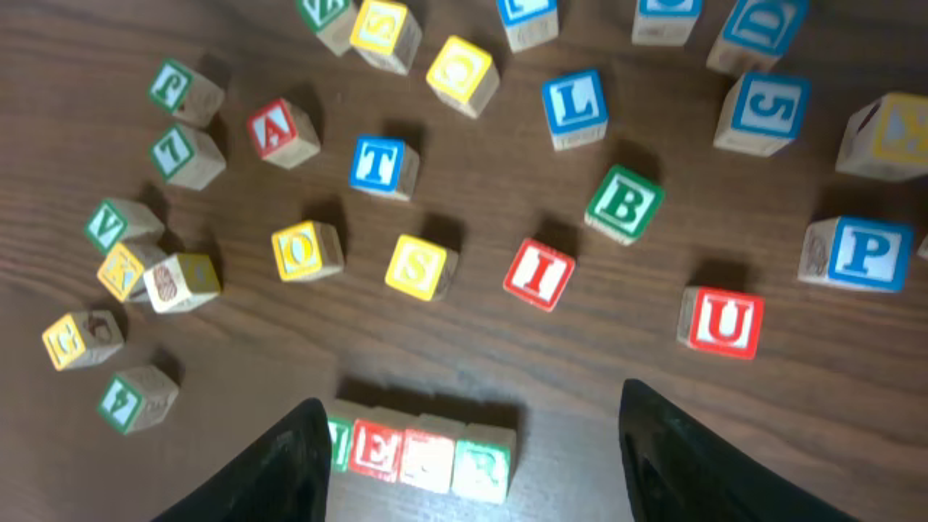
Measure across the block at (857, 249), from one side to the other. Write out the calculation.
Real span ~ 3.3 cm
Opposite edges: (851, 289), (862, 219)
Span in the image = sqrt((862 - 851)**2 + (289 - 219)**2) = 71 px
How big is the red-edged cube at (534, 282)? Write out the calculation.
Real span ~ 3.1 cm
Opposite edges: (525, 301), (551, 249)
Span in the image = sqrt((551 - 525)**2 + (301 - 249)**2) = 58 px
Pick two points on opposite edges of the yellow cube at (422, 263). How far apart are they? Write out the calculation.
Real span ~ 3.1 cm
Opposite edges: (411, 295), (430, 244)
Span in the image = sqrt((430 - 411)**2 + (295 - 244)**2) = 54 px
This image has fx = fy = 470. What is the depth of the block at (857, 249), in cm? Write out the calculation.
Depth = focal length * real span / span in the image = 470 * 3.3 / 71 = 21.8 cm
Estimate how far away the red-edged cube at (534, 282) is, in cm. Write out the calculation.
Depth = focal length * real span / span in the image = 470 * 3.1 / 58 = 25.1 cm
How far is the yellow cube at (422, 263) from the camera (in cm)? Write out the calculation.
Depth = focal length * real span / span in the image = 470 * 3.1 / 54 = 27.0 cm
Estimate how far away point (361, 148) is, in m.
0.278
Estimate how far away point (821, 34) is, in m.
0.250
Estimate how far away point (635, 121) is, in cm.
27.1
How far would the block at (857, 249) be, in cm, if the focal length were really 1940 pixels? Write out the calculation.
Depth = focal length * real span / span in the image = 1940 * 3.3 / 71 = 90.2 cm
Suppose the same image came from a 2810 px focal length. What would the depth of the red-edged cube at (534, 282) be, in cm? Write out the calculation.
Depth = focal length * real span / span in the image = 2810 * 3.1 / 58 = 150.2 cm
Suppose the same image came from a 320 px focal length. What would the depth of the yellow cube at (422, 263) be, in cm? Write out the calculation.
Depth = focal length * real span / span in the image = 320 * 3.1 / 54 = 18.4 cm
